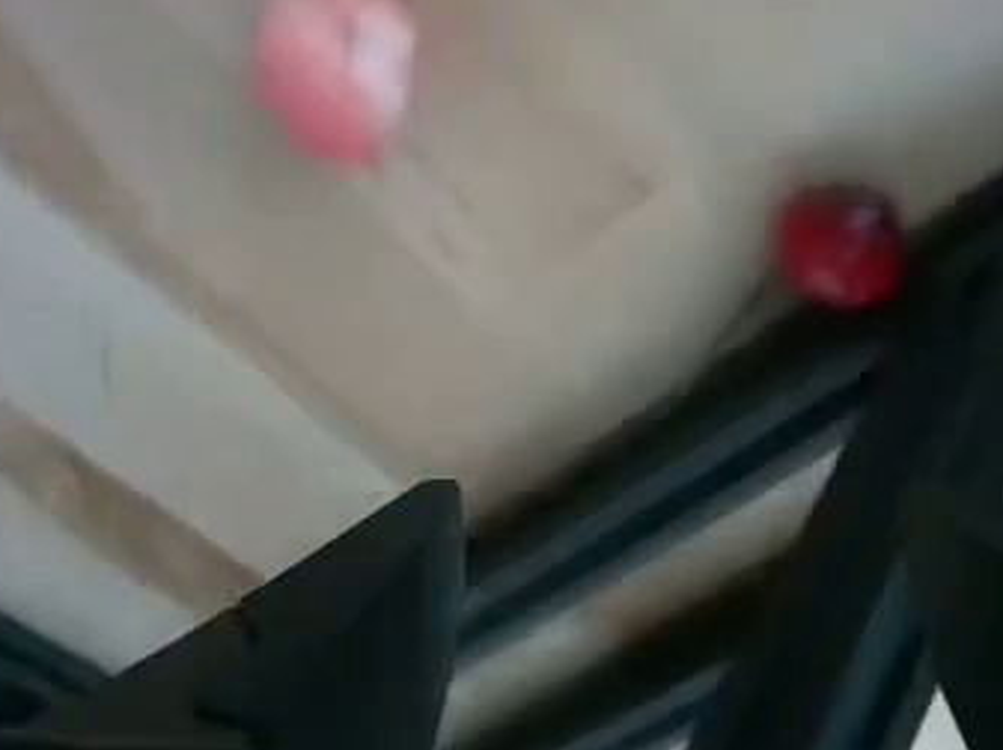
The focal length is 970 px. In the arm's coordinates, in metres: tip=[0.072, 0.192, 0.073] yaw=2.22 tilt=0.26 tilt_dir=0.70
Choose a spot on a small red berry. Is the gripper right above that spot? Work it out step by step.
Small red berry: pixel (837, 245)
Going straight down, the gripper lands at: (671, 192)
Error right in the image ~ 0.028 m
Error up in the image ~ -0.003 m
Image right, in the arm's axes = (cos(yaw), sin(yaw)) = (cos(2.22), sin(2.22)) = (-0.605, 0.797)
Image up, in the arm's axes = (-sin(yaw), cos(yaw)) = (-0.797, -0.605)
Move = error right * image right + error up * image up = 0.028 * (-0.605, 0.797) + (-0.003) * (-0.797, -0.605) = (-0.015, 0.024) m
New position = tip + move = (0.072, 0.192) + (-0.015, 0.024) = (0.057, 0.216) m
Length of the move = sqrt((-0.015)**2 + 0.024**2) = 0.028 m
Lined up (within 0.02 m)? 0.028 >= 0.02, so no
